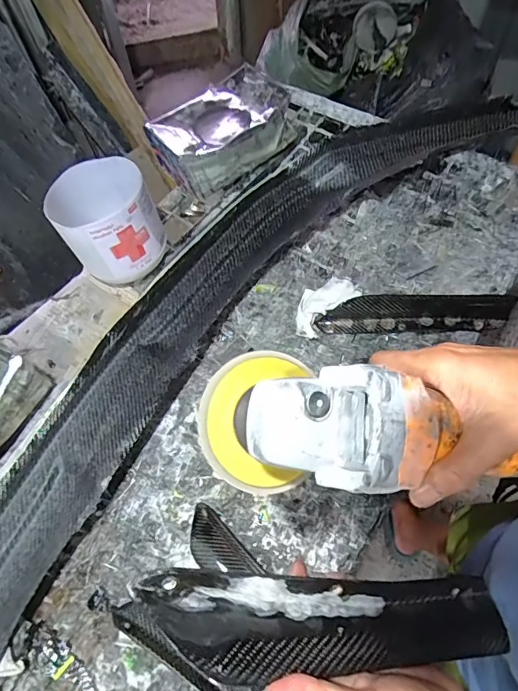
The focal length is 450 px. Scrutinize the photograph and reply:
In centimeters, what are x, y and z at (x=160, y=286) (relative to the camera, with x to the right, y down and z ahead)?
(-15.8, -9.5, 73.0)

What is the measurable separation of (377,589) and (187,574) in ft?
0.461

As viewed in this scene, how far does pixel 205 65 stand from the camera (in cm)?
243.6

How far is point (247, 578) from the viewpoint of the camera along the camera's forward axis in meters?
0.281

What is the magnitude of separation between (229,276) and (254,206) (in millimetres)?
153

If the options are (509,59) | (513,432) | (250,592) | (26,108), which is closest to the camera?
(513,432)

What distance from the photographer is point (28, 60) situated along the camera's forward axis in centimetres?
138.4

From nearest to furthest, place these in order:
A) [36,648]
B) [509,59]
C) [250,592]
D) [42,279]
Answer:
[250,592] < [36,648] < [42,279] < [509,59]

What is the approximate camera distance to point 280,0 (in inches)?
88.00

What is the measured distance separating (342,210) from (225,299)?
28.1cm

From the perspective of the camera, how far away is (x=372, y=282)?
75.1 centimetres

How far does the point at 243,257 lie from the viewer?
2.573 feet

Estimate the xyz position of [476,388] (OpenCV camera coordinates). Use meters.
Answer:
(0.126, 0.025, 0.262)

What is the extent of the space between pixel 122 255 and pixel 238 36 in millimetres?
2306

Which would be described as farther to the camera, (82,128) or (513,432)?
(82,128)

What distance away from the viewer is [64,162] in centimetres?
135.4

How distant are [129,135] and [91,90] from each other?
18.3 cm

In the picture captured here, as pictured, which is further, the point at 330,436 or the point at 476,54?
the point at 476,54

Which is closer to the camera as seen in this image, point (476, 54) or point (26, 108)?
point (26, 108)

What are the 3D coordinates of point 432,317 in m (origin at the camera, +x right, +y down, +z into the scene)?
(0.264, -0.042, 0.689)

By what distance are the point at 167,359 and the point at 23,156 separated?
997mm

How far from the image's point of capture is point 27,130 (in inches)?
49.86

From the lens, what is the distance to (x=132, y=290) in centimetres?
78.5
